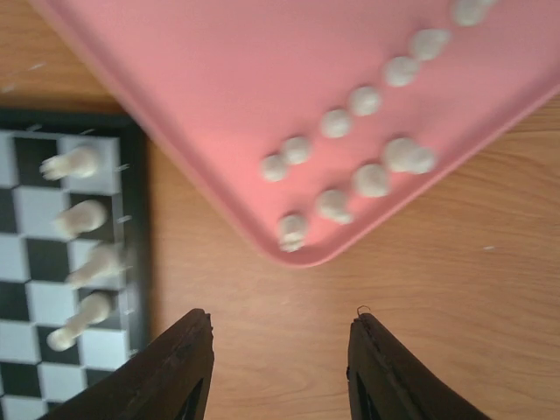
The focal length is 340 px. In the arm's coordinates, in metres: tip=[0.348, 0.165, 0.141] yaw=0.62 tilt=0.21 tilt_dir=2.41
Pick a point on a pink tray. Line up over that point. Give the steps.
Pink tray: pixel (222, 78)
Where the gripper would land: (294, 217)
Gap right in the image: about -0.044 m
Gap up in the image: about 0.083 m
Image right, in the arm's axes = (cos(yaw), sin(yaw)) = (cos(0.62), sin(0.62)) = (0.814, 0.581)
Image up, in the arm's axes = (-sin(yaw), cos(yaw)) = (-0.581, 0.814)
Move = gap right * image right + gap up * image up = -0.044 * (0.814, 0.581) + 0.083 * (-0.581, 0.814) = (-0.084, 0.042) m
Target = tip + move = (0.348, 0.165) + (-0.084, 0.042) = (0.264, 0.207) m
Length of the move = sqrt((-0.084)^2 + 0.042^2) = 0.094 m
Lined up before moving (within 0.02 m)? 0.094 >= 0.02, so no
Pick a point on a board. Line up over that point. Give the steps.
Board: pixel (41, 376)
Where the gripper would land: (294, 217)
Gap right in the image: about -0.179 m
Gap up in the image: about -0.119 m
Image right, in the arm's axes = (cos(yaw), sin(yaw)) = (cos(0.62), sin(0.62)) = (0.814, 0.581)
Image up, in the arm's axes = (-sin(yaw), cos(yaw)) = (-0.581, 0.814)
Move = gap right * image right + gap up * image up = -0.179 * (0.814, 0.581) + (-0.119) * (-0.581, 0.814) = (-0.077, -0.201) m
Target = tip + move = (0.348, 0.165) + (-0.077, -0.201) = (0.271, -0.036) m
Length of the move = sqrt((-0.077)^2 + (-0.201)^2) = 0.215 m
Lined up before moving (within 0.02 m)? 0.215 >= 0.02, so no
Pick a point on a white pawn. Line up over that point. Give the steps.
White pawn: pixel (80, 162)
Where the gripper would land: (294, 217)
Gap right in the image: about -0.121 m
Gap up in the image: about 0.035 m
Image right, in the arm's axes = (cos(yaw), sin(yaw)) = (cos(0.62), sin(0.62)) = (0.814, 0.581)
Image up, in the arm's axes = (-sin(yaw), cos(yaw)) = (-0.581, 0.814)
Move = gap right * image right + gap up * image up = -0.121 * (0.814, 0.581) + 0.035 * (-0.581, 0.814) = (-0.119, -0.042) m
Target = tip + move = (0.348, 0.165) + (-0.119, -0.042) = (0.229, 0.123) m
Length of the move = sqrt((-0.119)^2 + (-0.042)^2) = 0.126 m
Lined up before moving (within 0.02 m)? 0.126 >= 0.02, so no
